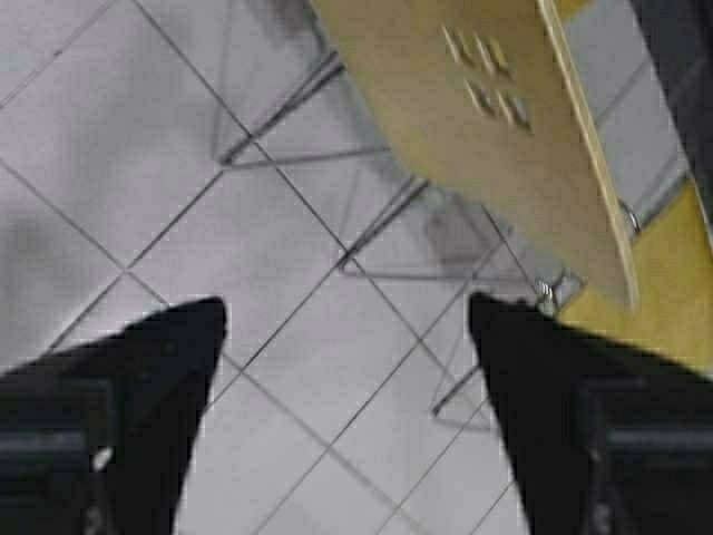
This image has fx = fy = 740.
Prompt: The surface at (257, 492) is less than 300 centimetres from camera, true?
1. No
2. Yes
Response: 2

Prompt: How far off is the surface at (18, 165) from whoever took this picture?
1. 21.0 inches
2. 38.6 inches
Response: 2

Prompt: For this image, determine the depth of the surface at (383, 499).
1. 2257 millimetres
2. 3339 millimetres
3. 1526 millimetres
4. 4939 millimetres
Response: 3

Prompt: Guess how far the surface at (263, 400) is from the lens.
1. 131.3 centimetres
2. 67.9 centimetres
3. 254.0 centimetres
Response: 1

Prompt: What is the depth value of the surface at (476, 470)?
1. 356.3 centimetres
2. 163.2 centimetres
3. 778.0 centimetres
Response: 2

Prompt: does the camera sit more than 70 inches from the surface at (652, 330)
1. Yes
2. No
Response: 2

